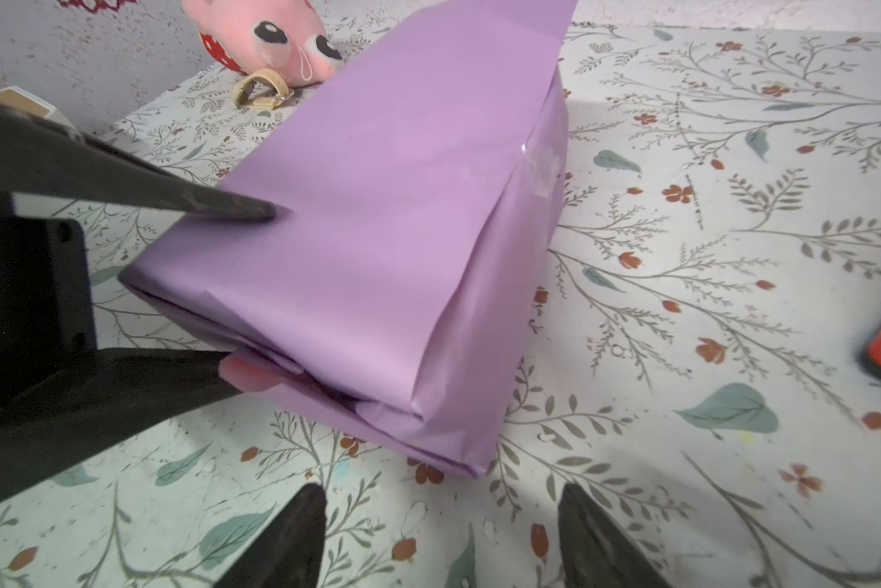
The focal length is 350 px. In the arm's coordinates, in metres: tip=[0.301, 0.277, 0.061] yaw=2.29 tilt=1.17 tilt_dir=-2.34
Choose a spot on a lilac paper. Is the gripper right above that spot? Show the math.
Lilac paper: pixel (378, 292)
Spot straight below the gripper: (463, 533)
Offset right in the image: about -0.009 m
Offset up in the image: about 0.041 m
Image right, in the arm's axes = (cos(yaw), sin(yaw)) = (cos(2.29), sin(2.29)) = (-0.659, 0.752)
Image up, in the arm's axes = (-sin(yaw), cos(yaw)) = (-0.752, -0.659)
Move = offset right * image right + offset up * image up = -0.009 * (-0.659, 0.752) + 0.041 * (-0.752, -0.659) = (-0.025, -0.034) m
New position = tip + move = (0.301, 0.277) + (-0.025, -0.034) = (0.276, 0.243) m
Length of the move = sqrt((-0.025)^2 + (-0.034)^2) = 0.042 m
Lined up (within 0.02 m)? 0.042 >= 0.02, so no
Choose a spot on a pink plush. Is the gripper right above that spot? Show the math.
Pink plush: pixel (256, 33)
Spot straight below the gripper: (463, 533)
Offset right in the image: about -0.163 m
Offset up in the image: about 0.366 m
Image right, in the arm's axes = (cos(yaw), sin(yaw)) = (cos(2.29), sin(2.29)) = (-0.659, 0.752)
Image up, in the arm's axes = (-sin(yaw), cos(yaw)) = (-0.752, -0.659)
Move = offset right * image right + offset up * image up = -0.163 * (-0.659, 0.752) + 0.366 * (-0.752, -0.659) = (-0.168, -0.364) m
New position = tip + move = (0.301, 0.277) + (-0.168, -0.364) = (0.133, -0.087) m
Length of the move = sqrt((-0.168)^2 + (-0.364)^2) = 0.401 m
Lined up (within 0.02 m)? 0.401 >= 0.02, so no
